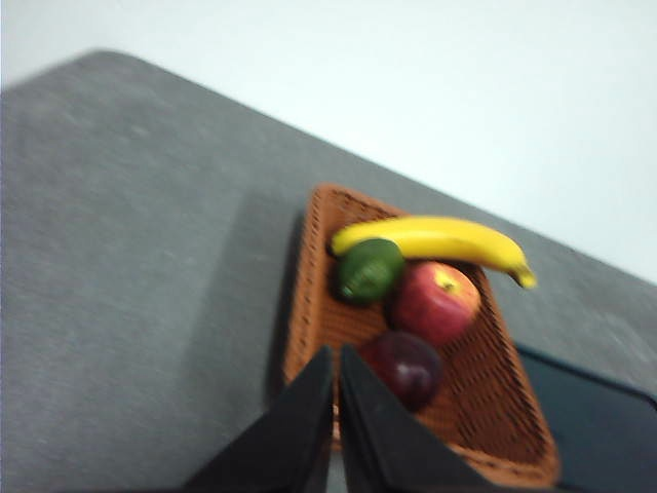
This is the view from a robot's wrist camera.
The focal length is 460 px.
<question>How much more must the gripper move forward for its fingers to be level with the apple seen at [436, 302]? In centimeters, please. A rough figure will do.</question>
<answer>24 centimeters</answer>
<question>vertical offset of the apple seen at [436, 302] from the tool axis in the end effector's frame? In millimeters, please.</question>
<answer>105 millimeters down</answer>
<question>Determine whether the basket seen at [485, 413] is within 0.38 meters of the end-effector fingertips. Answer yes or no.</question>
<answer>yes</answer>
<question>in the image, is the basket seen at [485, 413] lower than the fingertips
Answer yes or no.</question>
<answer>yes</answer>
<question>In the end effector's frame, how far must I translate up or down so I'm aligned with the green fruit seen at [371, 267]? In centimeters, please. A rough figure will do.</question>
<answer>9 centimeters down</answer>
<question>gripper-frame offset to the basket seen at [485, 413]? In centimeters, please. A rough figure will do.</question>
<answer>12 centimeters right, then 18 centimeters down, then 19 centimeters forward</answer>
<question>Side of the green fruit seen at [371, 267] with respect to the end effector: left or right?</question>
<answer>right</answer>
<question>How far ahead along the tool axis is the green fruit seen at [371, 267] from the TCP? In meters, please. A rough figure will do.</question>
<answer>0.26 meters</answer>
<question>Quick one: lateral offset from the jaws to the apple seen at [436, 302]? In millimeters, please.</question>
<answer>81 millimeters right</answer>
